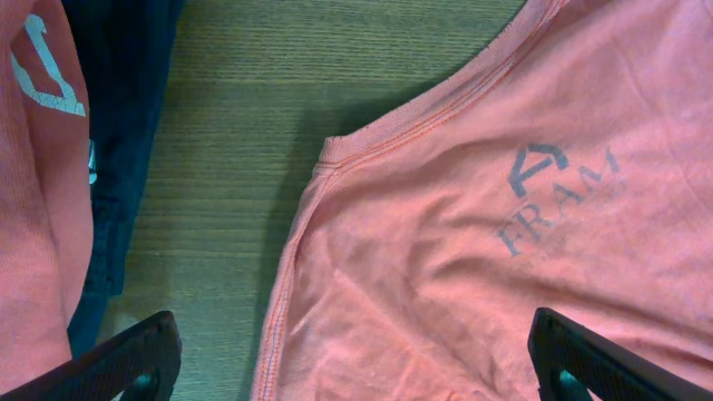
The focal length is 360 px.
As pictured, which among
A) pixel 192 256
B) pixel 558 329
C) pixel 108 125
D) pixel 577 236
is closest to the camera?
pixel 558 329

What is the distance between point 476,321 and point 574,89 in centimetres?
16.3

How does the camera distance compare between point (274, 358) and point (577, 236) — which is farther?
point (577, 236)

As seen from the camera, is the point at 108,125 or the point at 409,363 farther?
the point at 409,363

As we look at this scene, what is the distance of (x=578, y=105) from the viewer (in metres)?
0.235

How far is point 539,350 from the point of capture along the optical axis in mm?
91

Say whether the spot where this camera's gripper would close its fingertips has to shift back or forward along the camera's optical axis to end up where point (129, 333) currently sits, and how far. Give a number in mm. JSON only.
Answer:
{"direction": "back", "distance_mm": 17}

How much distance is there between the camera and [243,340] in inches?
8.54

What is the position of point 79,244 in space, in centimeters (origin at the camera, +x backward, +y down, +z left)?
(-16.2, 2.0, 12.6)

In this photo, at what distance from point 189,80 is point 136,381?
17.8 centimetres

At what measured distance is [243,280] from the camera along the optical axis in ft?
0.709

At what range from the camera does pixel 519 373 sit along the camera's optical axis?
0.235m

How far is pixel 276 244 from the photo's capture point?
0.715 ft

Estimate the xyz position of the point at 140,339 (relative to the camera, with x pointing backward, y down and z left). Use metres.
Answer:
(-0.078, 0.030, 0.047)

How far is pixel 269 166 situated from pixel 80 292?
112mm

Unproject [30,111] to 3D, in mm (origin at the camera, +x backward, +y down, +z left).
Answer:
(-132, -33, 121)

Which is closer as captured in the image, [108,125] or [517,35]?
[108,125]

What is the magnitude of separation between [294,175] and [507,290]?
0.504 feet

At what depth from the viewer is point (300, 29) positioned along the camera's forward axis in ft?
0.710

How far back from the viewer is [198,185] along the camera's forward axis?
21.2 centimetres

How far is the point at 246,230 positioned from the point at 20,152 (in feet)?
0.361

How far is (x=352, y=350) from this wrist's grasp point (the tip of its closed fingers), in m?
0.139

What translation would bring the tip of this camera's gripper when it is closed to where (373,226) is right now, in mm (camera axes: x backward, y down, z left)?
(-126, -18, -11)

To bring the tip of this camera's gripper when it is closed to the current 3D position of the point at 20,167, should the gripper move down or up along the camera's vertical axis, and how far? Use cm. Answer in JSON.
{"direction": "up", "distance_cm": 4.6}

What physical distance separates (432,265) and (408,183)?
0.054 metres

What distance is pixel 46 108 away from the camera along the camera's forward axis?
0.138 metres

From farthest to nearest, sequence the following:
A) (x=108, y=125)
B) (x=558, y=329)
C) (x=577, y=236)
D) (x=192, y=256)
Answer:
1. (x=577, y=236)
2. (x=192, y=256)
3. (x=108, y=125)
4. (x=558, y=329)
